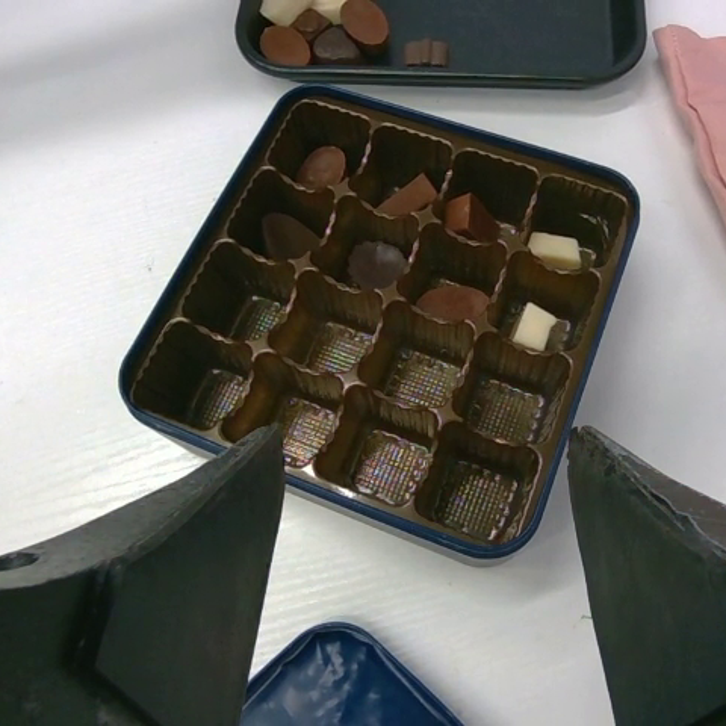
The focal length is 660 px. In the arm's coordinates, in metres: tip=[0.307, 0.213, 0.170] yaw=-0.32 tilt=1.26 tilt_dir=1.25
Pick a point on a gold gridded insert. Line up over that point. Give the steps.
Gold gridded insert: pixel (338, 339)
Where the gripper would land: (427, 512)
Gap right in the picture ≈ -0.045 m
Gap up in the picture ≈ 0.091 m
Picture right, in the arm's axes = (cos(yaw), sin(yaw)) = (cos(-0.32), sin(-0.32)) = (0.949, -0.315)
Picture up, in the arm's axes = (-sin(yaw), cos(yaw)) = (0.315, 0.949)
Move = gap right · picture right + gap up · picture up = -0.045 · (0.949, -0.315) + 0.091 · (0.315, 0.949) = (-0.014, 0.101) m
Target = tip + move = (0.307, 0.213) + (-0.014, 0.101) = (0.293, 0.314) m
Length of the move = √((-0.014)² + 0.101²) = 0.102 m
Lined up to begin with (within 0.02 m)? 0.102 ≥ 0.02, so no
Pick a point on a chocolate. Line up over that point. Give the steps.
Chocolate: pixel (378, 263)
Where the gripper would land: (427, 512)
Gap right in the picture ≈ -0.025 m
Gap up in the picture ≈ 0.127 m
Picture right, in the arm's axes = (cos(yaw), sin(yaw)) = (cos(-0.32), sin(-0.32)) = (0.949, -0.315)
Picture up, in the arm's axes = (-sin(yaw), cos(yaw)) = (0.315, 0.949)
Move = gap right · picture right + gap up · picture up = -0.025 · (0.949, -0.315) + 0.127 · (0.315, 0.949) = (0.016, 0.128) m
Target = tip + move = (0.307, 0.213) + (0.016, 0.128) = (0.323, 0.341) m
Length of the move = √(0.016² + 0.128²) = 0.129 m
Lined up to begin with (within 0.02 m)? 0.129 ≥ 0.02, so no
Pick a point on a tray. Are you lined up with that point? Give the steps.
Tray: pixel (525, 44)
Where the gripper would land: (427, 512)
Gap right in the picture ≈ 0.058 m
Gap up in the picture ≈ 0.291 m
Picture right, in the arm's axes = (cos(yaw), sin(yaw)) = (cos(-0.32), sin(-0.32)) = (0.949, -0.315)
Picture up, in the arm's axes = (-sin(yaw), cos(yaw)) = (0.315, 0.949)
Move = gap right · picture right + gap up · picture up = 0.058 · (0.949, -0.315) + 0.291 · (0.315, 0.949) = (0.147, 0.258) m
Target = tip + move = (0.307, 0.213) + (0.147, 0.258) = (0.454, 0.471) m
Length of the move = √(0.147² + 0.258²) = 0.297 m
Lined up (within 0.02 m)? 0.297 ≥ 0.02, so no
